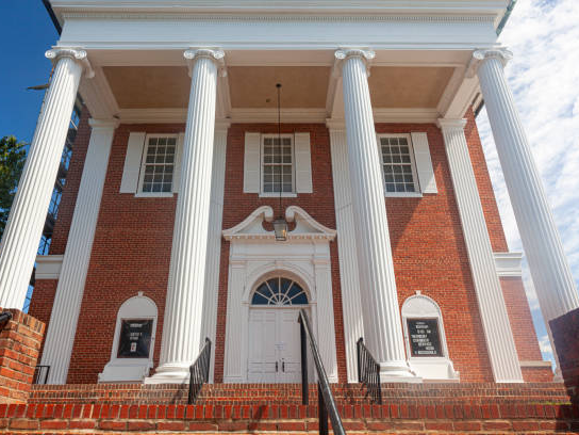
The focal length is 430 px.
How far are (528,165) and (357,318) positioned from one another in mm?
5213

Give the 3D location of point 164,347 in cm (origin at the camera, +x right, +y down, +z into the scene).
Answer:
(-213, 220, 722)

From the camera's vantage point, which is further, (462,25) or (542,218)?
(462,25)

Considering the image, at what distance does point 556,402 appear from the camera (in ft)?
20.8

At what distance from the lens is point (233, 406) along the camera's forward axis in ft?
13.2

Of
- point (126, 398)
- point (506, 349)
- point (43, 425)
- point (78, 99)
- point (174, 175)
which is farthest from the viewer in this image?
point (78, 99)

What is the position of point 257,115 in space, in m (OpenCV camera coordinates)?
(-1.04, -3.23, 13.57)

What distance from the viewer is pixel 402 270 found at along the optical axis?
11.7 m

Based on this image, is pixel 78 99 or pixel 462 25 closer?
pixel 462 25

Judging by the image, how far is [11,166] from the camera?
14.1 metres

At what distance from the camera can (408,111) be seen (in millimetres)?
13682

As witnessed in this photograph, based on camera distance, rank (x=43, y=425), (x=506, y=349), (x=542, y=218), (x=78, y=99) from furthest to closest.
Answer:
(x=78, y=99)
(x=506, y=349)
(x=542, y=218)
(x=43, y=425)

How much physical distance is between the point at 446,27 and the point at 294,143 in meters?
5.16

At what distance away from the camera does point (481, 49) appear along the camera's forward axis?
1054 cm

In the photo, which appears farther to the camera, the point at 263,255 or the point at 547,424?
the point at 263,255

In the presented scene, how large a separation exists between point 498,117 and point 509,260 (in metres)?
4.18

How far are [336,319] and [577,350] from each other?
657 cm

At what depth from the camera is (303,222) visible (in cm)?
1213

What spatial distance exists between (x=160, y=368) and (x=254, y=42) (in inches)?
307

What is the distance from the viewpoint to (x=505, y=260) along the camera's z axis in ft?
38.8

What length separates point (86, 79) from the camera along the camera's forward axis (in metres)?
11.6

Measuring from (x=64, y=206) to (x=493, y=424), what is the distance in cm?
1203

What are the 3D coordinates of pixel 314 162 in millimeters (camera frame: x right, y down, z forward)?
(755, -1665, 13029)
